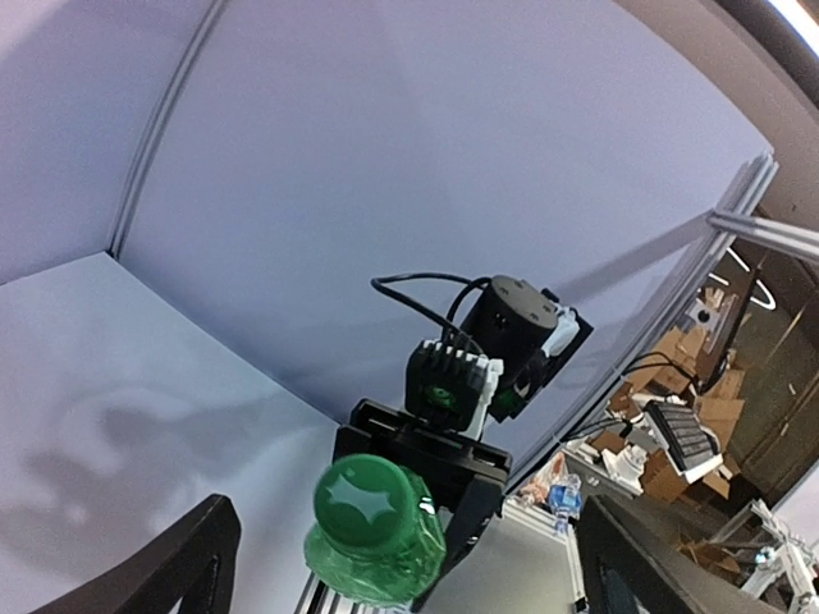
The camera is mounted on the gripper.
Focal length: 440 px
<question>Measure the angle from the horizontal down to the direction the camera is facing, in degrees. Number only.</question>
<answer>20</answer>
